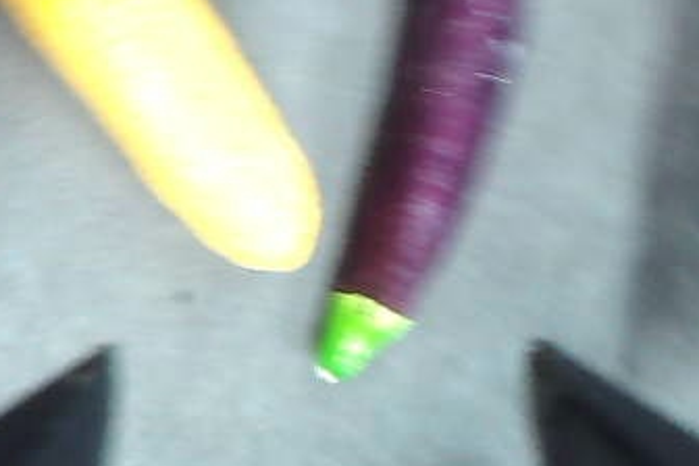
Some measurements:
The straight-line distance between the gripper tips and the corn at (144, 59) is 14.3 cm.
